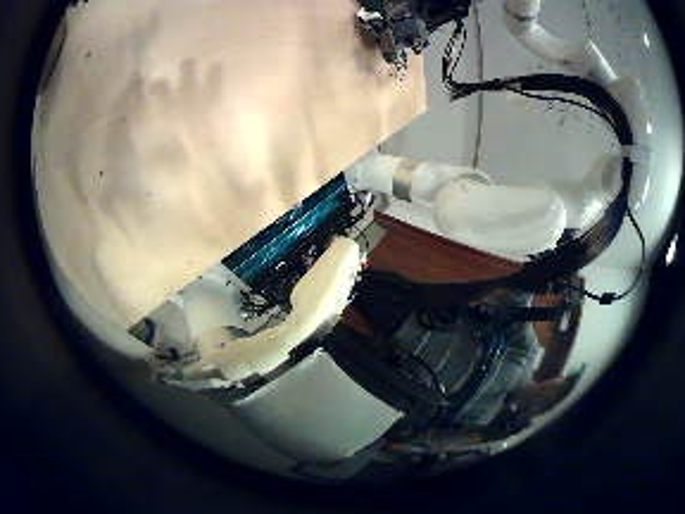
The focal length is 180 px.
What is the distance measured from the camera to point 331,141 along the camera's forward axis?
11.60 inches

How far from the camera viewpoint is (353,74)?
224 mm

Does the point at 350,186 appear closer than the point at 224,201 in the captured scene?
No

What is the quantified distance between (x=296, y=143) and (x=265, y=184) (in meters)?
0.086

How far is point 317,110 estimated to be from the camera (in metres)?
0.236

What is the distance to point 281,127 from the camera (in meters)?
0.221

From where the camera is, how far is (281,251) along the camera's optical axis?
429mm

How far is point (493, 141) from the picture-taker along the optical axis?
30.10 inches

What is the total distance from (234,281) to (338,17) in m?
0.564

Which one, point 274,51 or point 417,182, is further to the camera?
point 417,182

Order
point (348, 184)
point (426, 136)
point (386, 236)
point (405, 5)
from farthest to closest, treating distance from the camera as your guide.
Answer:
point (386, 236) → point (426, 136) → point (348, 184) → point (405, 5)

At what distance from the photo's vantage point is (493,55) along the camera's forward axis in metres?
0.326

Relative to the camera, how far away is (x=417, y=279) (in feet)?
5.433

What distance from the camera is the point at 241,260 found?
0.366m

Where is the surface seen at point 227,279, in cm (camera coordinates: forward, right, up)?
(34.5, -21.8, -6.6)

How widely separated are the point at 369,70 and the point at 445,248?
173.9cm

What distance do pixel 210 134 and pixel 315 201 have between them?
0.270m

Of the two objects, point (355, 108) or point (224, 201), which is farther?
point (355, 108)

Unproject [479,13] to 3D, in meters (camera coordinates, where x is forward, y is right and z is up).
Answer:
(0.135, 0.766, 1.098)

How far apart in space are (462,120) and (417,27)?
3.393 ft

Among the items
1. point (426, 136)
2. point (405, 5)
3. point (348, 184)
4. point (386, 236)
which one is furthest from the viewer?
point (386, 236)

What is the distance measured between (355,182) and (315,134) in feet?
0.683

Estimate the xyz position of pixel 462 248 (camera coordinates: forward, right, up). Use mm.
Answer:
(1602, 1121, -28)
